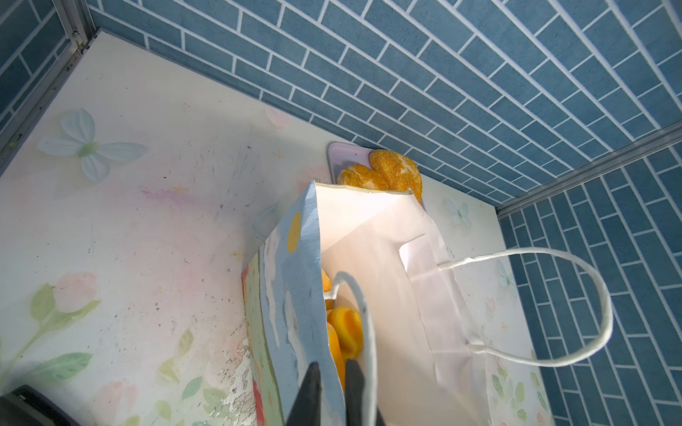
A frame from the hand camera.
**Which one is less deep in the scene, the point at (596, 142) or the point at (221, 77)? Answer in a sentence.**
Looking at the point at (596, 142) and the point at (221, 77), what sits nearer the lens is the point at (221, 77).

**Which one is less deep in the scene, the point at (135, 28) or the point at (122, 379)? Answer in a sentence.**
Looking at the point at (135, 28) and the point at (122, 379), what sits nearer the lens is the point at (122, 379).

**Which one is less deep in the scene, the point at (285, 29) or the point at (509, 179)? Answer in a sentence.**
Looking at the point at (285, 29) and the point at (509, 179), what sits nearer the lens is the point at (285, 29).

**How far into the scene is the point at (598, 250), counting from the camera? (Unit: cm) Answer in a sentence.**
The camera's distance to the point at (598, 250) comes out to 65.8 centimetres.

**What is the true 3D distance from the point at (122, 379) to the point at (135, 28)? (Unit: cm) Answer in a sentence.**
The distance separating the point at (122, 379) and the point at (135, 28) is roughly 52.6 centimetres.

